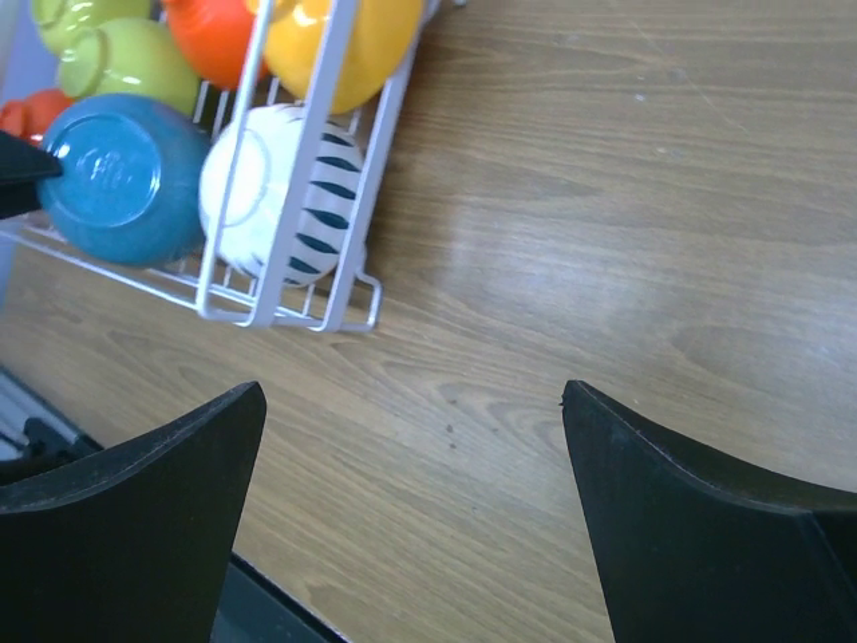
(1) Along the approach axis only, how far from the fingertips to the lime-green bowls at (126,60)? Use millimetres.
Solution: About 303 mm.
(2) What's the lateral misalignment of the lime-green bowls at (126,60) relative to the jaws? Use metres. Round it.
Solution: 0.21 m left.
